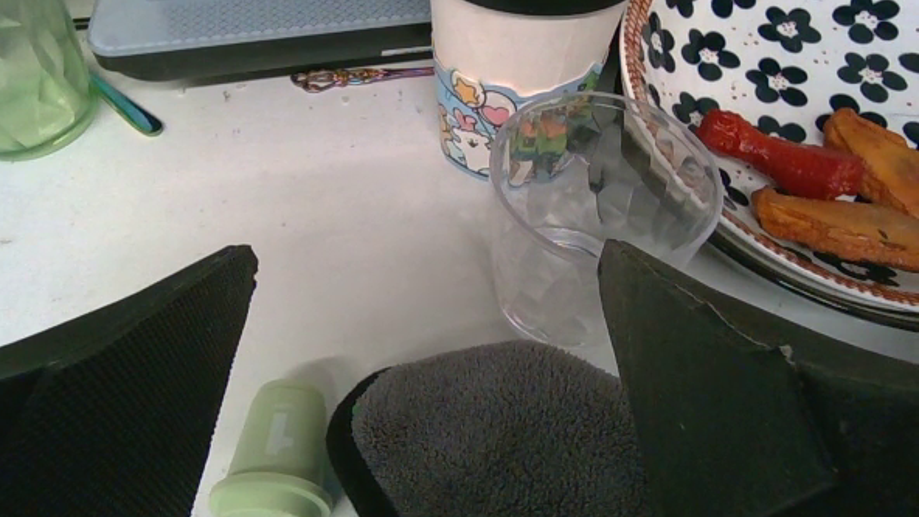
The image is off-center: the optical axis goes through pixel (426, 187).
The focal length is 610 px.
**In inches, what are the coordinates of the translucent green cup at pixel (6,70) in a camera-aligned frame (x right, y down, z forward) whose origin is the gripper's fingertip point?**
(-6.8, -2.6, 4.2)

